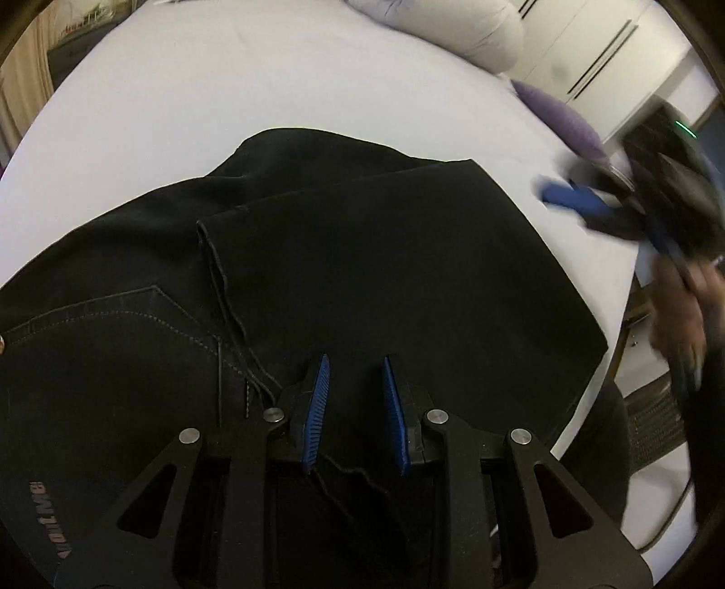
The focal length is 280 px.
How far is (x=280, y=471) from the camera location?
64 millimetres

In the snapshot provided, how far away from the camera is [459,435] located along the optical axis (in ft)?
0.221

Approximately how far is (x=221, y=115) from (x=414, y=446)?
14.26 inches

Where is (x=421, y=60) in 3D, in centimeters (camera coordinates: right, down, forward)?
(19.3, -67.2, 59.2)

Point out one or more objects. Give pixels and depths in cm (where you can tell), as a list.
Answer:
- black pants (362, 253)
- purple cushion (562, 118)
- mesh chair (656, 416)
- white pillow (453, 27)
- white bed (226, 91): 28.1 cm

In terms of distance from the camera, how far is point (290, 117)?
290 millimetres

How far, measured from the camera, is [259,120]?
0.271 m

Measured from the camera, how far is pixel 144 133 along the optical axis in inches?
8.37

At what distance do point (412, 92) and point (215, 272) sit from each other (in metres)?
0.516

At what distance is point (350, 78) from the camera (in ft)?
1.290

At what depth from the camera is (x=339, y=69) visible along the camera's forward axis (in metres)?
0.403

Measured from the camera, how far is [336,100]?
33.9 centimetres

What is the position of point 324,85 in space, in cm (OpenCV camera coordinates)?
(-4.8, -32.5, 35.3)

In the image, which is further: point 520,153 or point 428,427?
point 520,153

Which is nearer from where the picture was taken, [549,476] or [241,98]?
[549,476]

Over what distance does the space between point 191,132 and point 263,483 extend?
0.326m

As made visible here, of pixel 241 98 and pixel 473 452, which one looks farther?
pixel 241 98

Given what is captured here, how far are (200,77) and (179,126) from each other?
15.3cm
